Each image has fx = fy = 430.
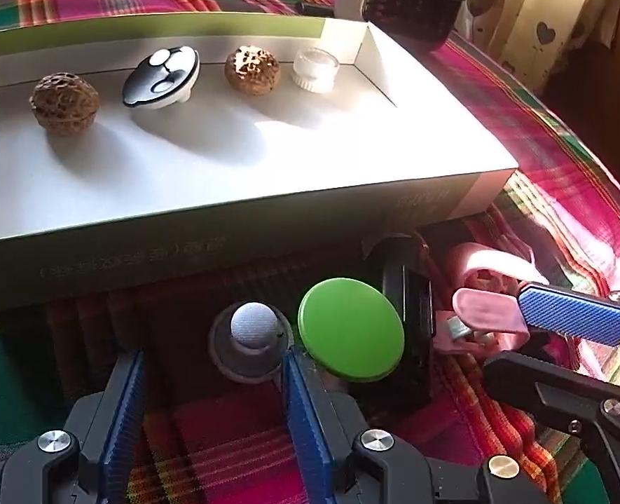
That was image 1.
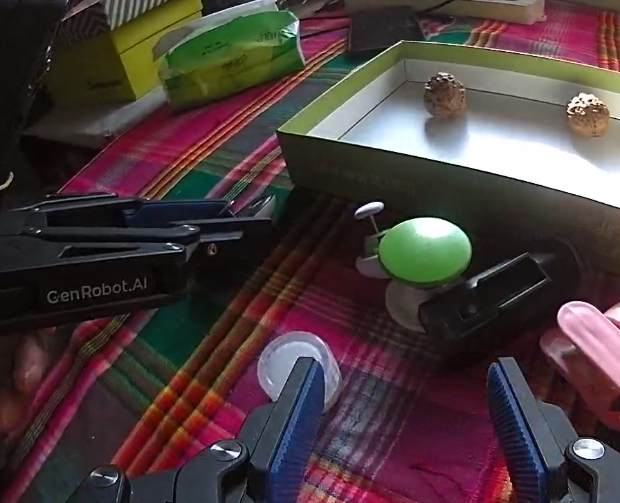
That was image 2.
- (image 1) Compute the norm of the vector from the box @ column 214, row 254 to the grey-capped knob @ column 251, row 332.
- 4.3 cm
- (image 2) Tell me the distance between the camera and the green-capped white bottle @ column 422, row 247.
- 14.7 cm
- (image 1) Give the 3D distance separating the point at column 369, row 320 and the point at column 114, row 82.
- 18.0 cm
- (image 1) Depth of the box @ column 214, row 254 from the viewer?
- 14.3 cm
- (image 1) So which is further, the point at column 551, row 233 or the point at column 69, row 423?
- the point at column 551, row 233
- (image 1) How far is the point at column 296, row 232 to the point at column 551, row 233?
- 18.7 cm
